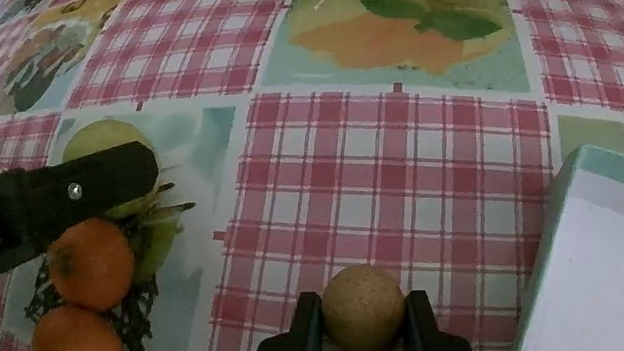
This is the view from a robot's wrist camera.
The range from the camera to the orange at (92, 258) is 11.6 cm.
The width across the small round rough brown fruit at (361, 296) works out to 2.3 cm.
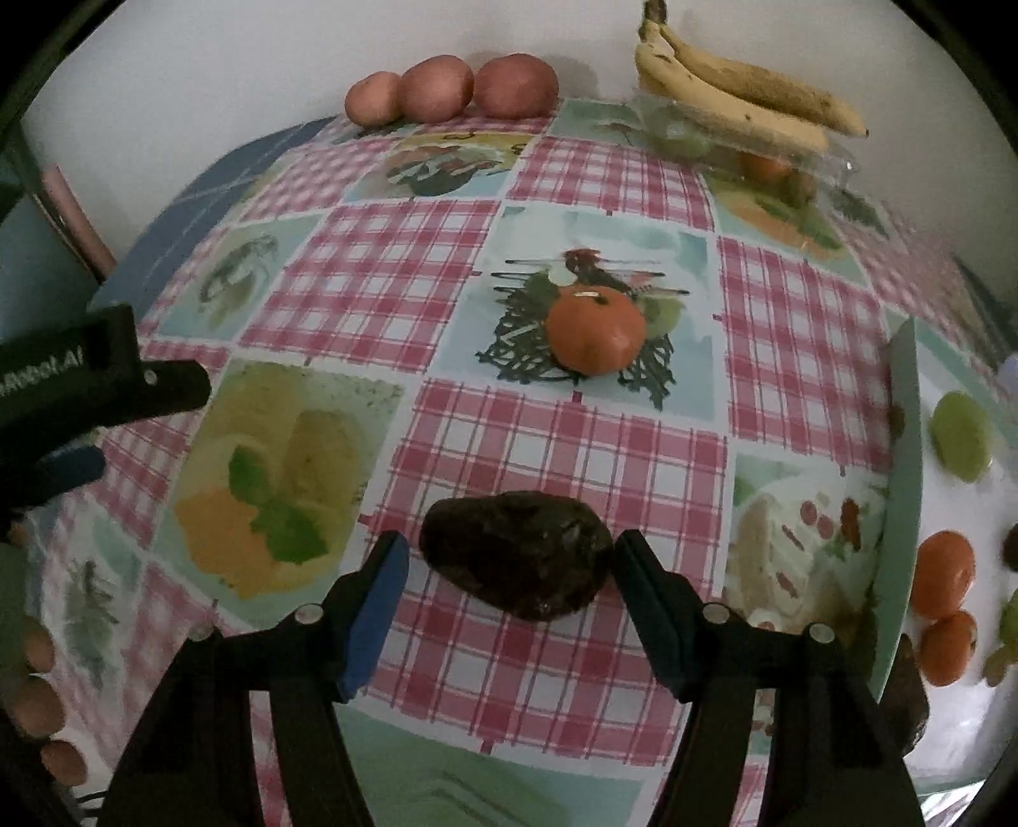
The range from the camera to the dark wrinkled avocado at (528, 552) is 9.5 cm.
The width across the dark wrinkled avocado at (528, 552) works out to 3.3 cm.
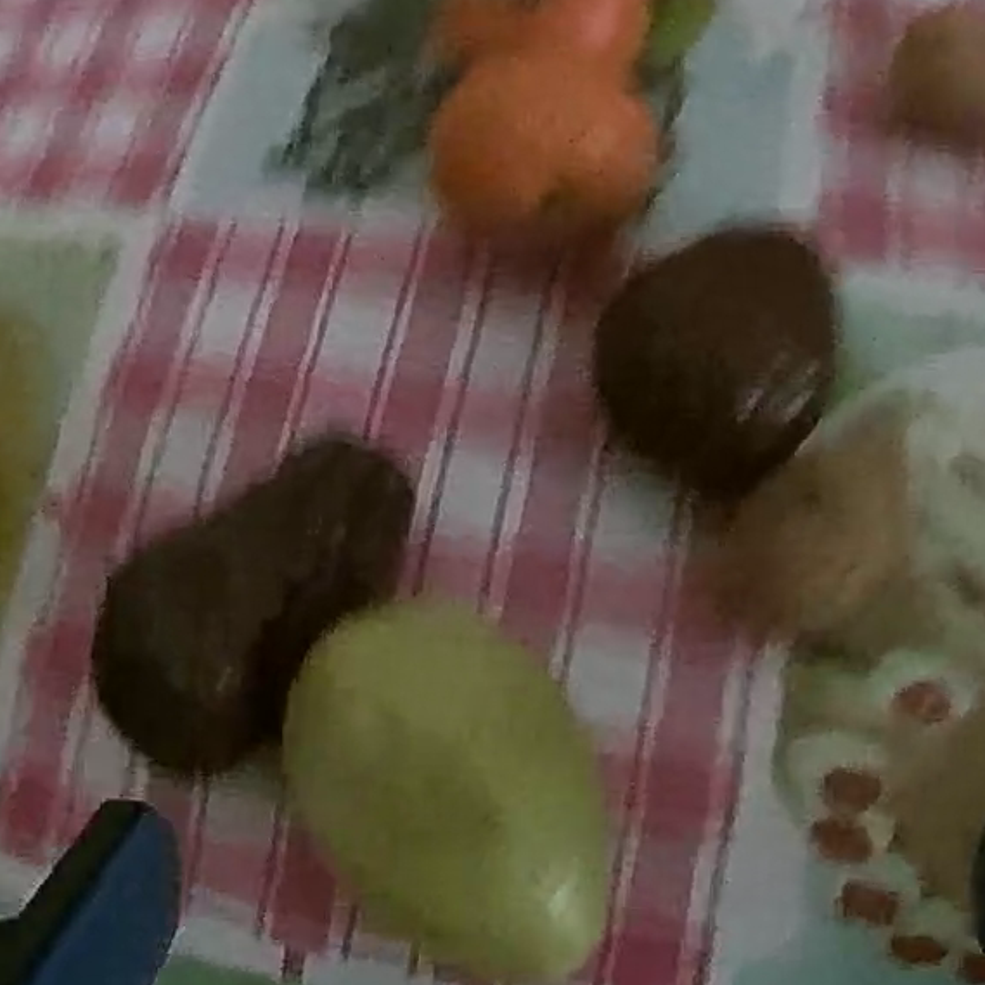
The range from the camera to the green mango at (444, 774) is 12.2 cm.
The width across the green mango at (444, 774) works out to 3.6 cm.
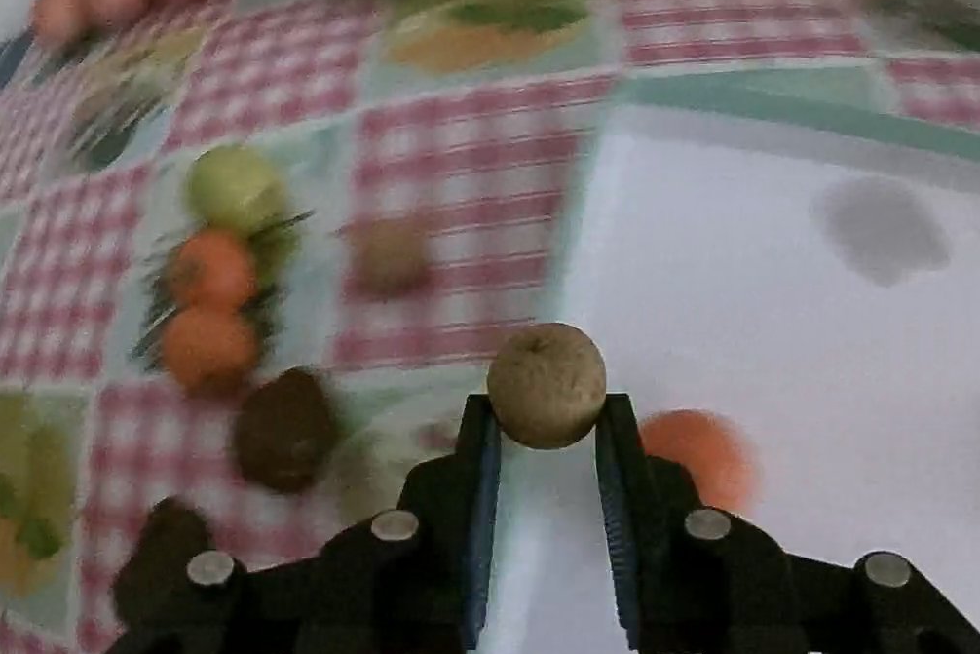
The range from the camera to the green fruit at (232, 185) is 21.4 cm.
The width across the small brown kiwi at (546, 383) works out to 2.3 cm.
